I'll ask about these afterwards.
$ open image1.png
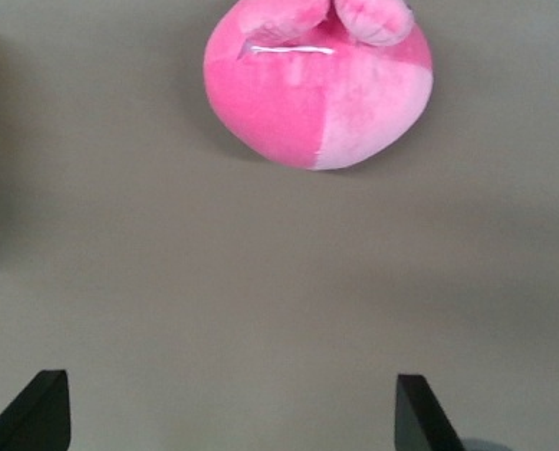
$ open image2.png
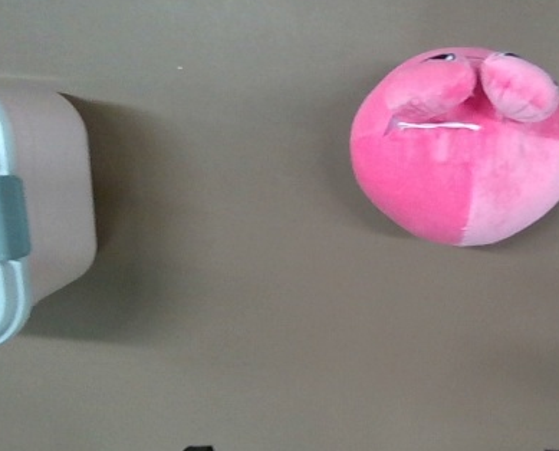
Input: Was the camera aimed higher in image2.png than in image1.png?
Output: Yes
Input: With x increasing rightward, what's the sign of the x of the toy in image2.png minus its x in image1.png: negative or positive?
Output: Positive
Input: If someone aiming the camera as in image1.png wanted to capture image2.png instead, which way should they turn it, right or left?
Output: Left
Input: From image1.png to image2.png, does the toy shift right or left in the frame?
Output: Right
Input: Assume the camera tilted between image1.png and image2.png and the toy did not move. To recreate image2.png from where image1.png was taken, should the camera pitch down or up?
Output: Up
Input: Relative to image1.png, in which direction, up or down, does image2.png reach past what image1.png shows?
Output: Up
